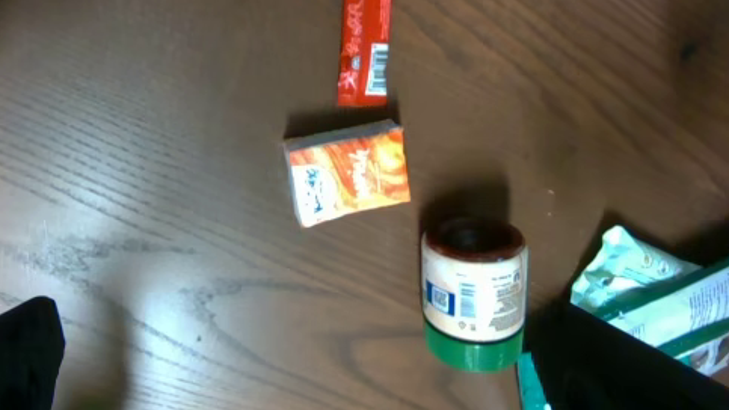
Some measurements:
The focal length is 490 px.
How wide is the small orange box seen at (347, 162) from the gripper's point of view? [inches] Just about 2.8 in.
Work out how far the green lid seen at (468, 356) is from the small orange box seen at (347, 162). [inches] Straight line: 6.0 in.
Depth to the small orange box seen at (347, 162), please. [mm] I'd estimate 297 mm.
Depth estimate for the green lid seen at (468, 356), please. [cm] Estimated at 31.8 cm.
